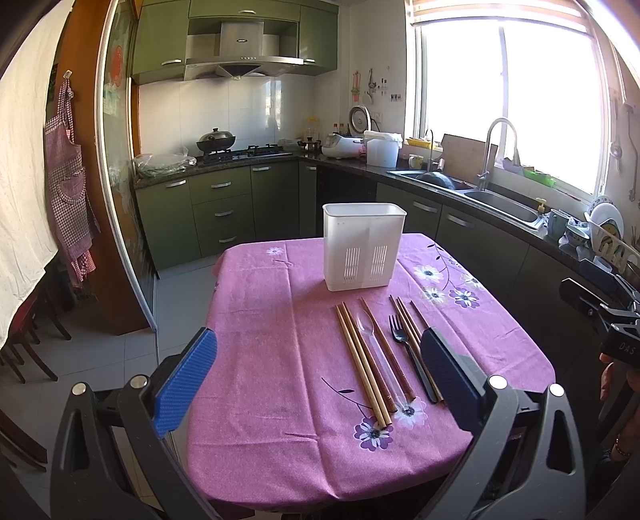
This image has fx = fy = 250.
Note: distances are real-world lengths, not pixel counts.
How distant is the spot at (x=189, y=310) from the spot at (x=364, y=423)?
1.46 m
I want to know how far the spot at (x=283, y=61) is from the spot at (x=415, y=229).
1.62 m
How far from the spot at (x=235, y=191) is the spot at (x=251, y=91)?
1.06 m
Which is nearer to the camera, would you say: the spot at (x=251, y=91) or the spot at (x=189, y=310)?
the spot at (x=189, y=310)
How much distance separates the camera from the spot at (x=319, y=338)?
0.37 m
